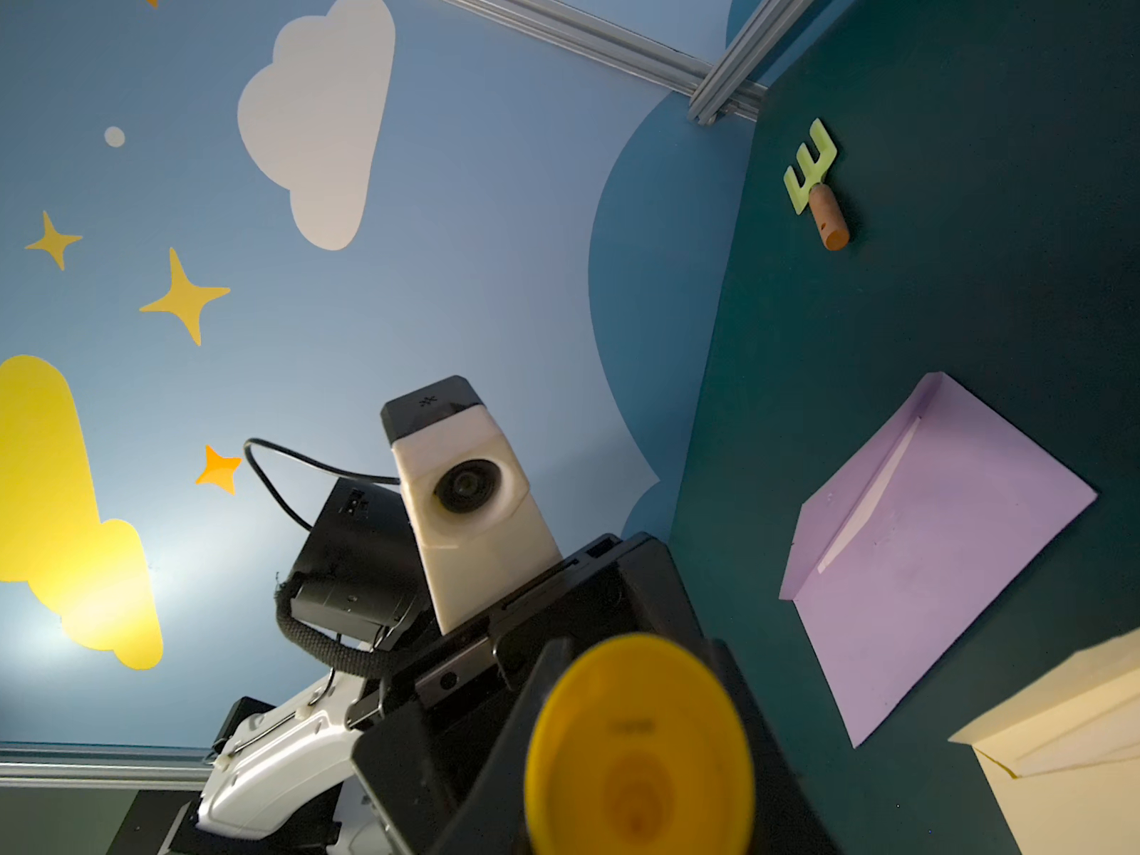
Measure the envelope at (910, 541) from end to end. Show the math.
True span ~ 20.8 cm
Endpoints: (812, 644), (1017, 429)
Apparent span = sqrt((1017 - 812)**2 + (644 - 429)**2) = 297 px
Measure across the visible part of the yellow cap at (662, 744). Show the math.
True span ~ 2.9 cm
Endpoints: (531, 744), (747, 744)
Apparent span = 747 - 531 = 216 px
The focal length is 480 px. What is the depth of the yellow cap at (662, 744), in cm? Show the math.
Depth = focal length * true span / apparent span = 480 * 2.9 / 216 = 6.4 cm
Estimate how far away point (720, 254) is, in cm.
69.5
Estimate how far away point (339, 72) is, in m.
0.581
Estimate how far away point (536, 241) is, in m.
0.647
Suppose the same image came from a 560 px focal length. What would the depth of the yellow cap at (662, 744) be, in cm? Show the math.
Depth = focal length * true span / apparent span = 560 * 2.9 / 216 = 7.5 cm
